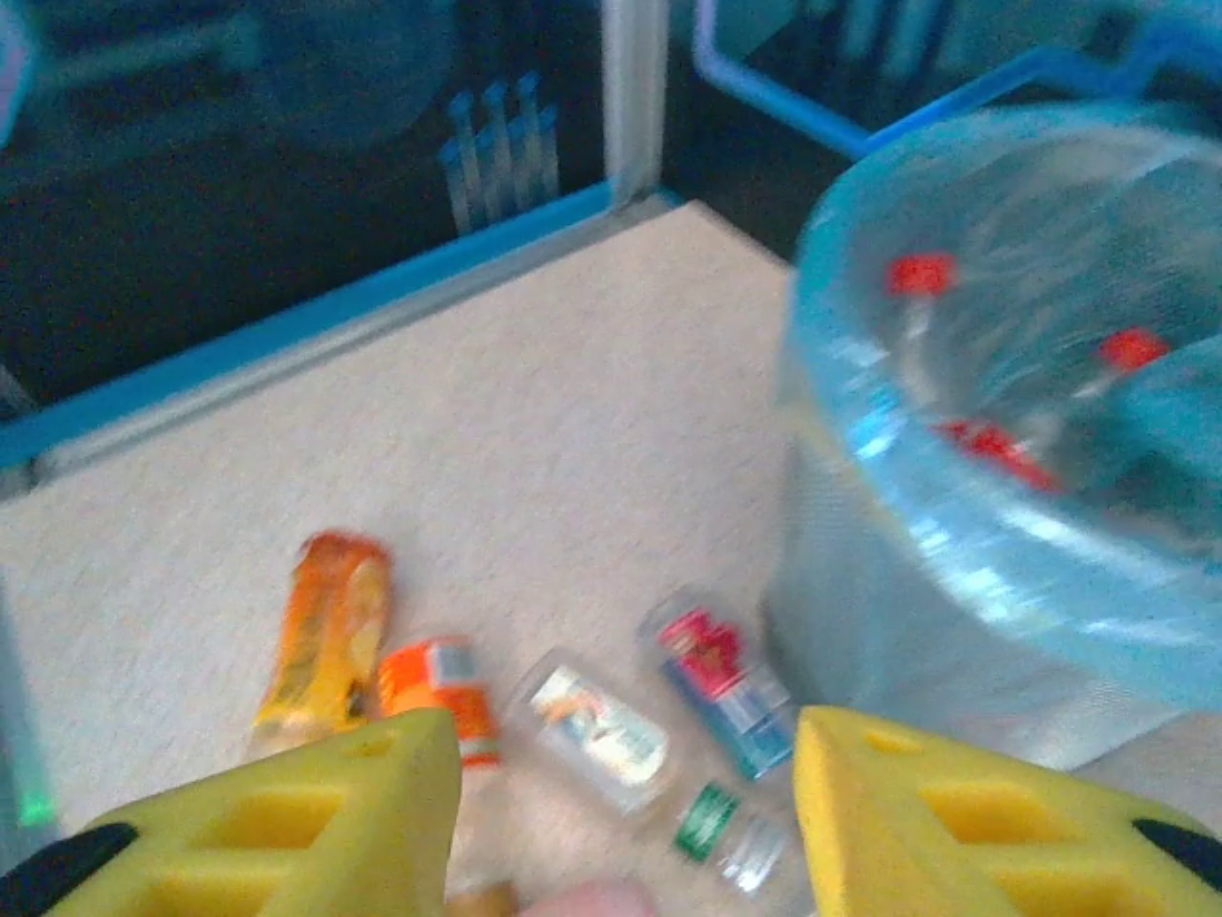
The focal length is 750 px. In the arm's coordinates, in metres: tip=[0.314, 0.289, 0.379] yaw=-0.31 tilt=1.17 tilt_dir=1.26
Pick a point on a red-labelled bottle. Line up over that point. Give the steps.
Red-labelled bottle: at (724, 669)
Where the gripper would land: below the image
Gap right in the image ≈ 0.063 m
Gap up in the image ≈ 0.155 m
Image right, in the arm's axes = (cos(yaw), sin(yaw)) = (cos(-0.31), sin(-0.31)) = (0.952, -0.305)
Image up, in the arm's axes = (-sin(yaw), cos(yaw)) = (0.305, 0.952)
Move = gap right · image right + gap up · image up = 0.063 · (0.952, -0.305) + 0.155 · (0.305, 0.952) = (0.107, 0.128) m
Target = tip + move = (0.314, 0.289) + (0.107, 0.128) = (0.421, 0.417) m
Distance to move = √(0.107² + 0.128²) = 0.167 m
Lined up before the move (within 0.02 m)? 0.167 ≥ 0.02, so no
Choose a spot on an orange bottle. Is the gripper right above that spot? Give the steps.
Orange bottle: at (327, 633)
Where the gripper would land: below the image
Gap right in the image ≈ -0.167 m
Gap up in the image ≈ 0.175 m
Image right, in the arm's axes = (cos(yaw), sin(yaw)) = (cos(-0.31), sin(-0.31)) = (0.952, -0.305)
Image up, in the arm's axes = (-sin(yaw), cos(yaw)) = (0.305, 0.952)
Move = gap right · image right + gap up · image up = -0.167 · (0.952, -0.305) + 0.175 · (0.305, 0.952) = (-0.106, 0.218) m
Target = tip + move = (0.314, 0.289) + (-0.106, 0.218) = (0.208, 0.507) m
Distance to move = √((-0.106)² + 0.218²) = 0.242 m
Lined up (within 0.02 m)? 0.242 ≥ 0.02, so no
